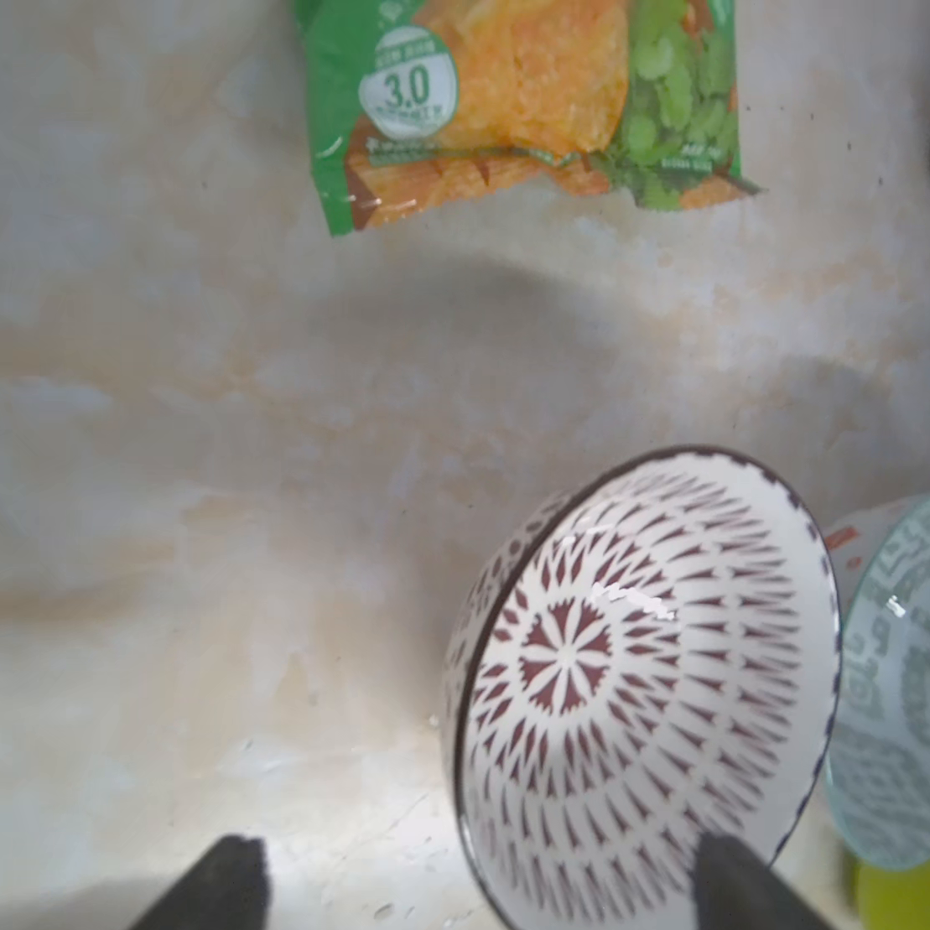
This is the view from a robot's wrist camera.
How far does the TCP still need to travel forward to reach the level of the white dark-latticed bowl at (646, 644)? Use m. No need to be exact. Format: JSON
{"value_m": 0.07}

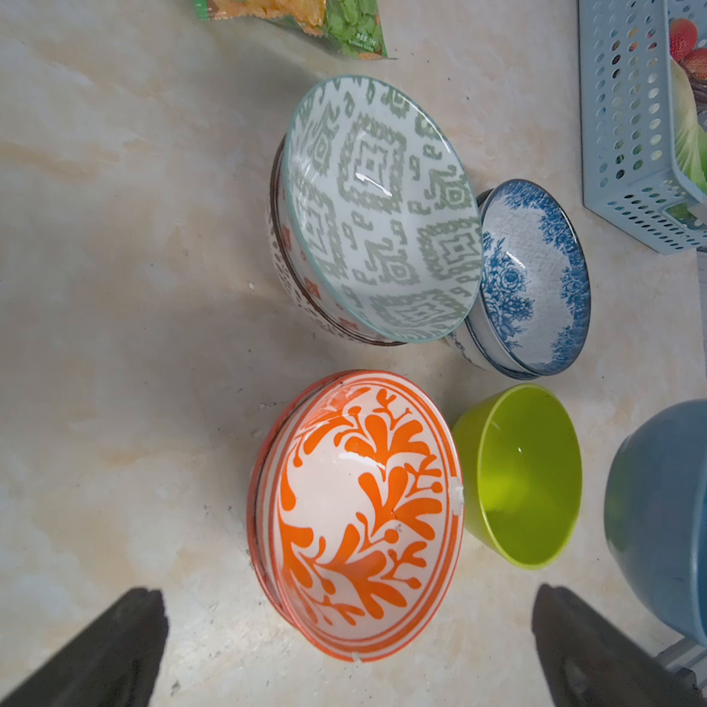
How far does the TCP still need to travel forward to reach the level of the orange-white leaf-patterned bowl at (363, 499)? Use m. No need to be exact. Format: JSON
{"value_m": 0.10}

